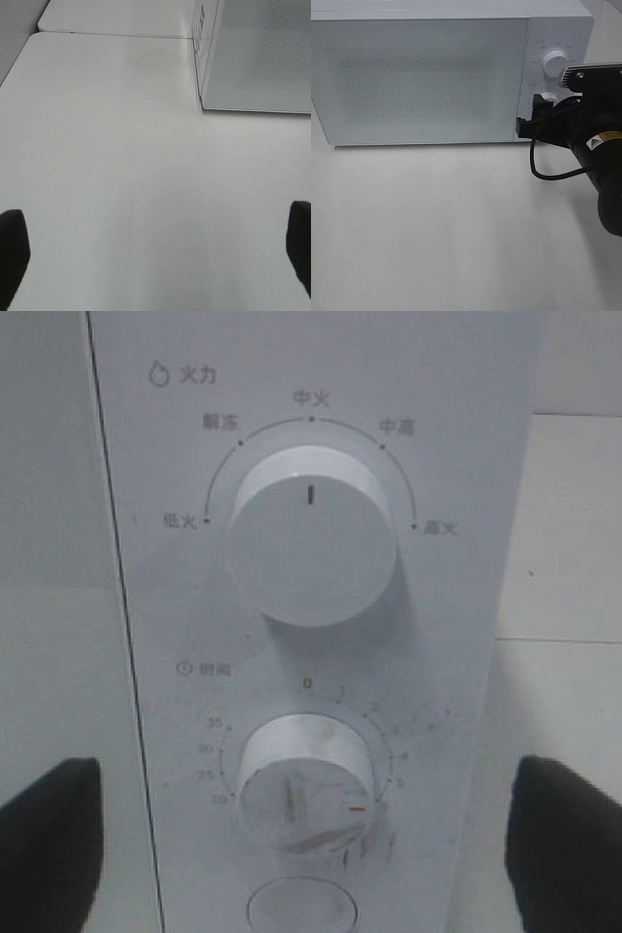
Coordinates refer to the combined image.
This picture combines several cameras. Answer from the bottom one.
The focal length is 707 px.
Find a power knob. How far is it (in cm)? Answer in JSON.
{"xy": [311, 535], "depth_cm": 14.9}
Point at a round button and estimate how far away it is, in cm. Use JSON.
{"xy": [301, 912], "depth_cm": 23.3}
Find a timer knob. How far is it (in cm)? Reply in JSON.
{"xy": [305, 783], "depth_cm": 18.3}
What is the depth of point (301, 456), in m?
0.152
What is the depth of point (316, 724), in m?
0.190
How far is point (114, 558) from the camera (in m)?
0.172
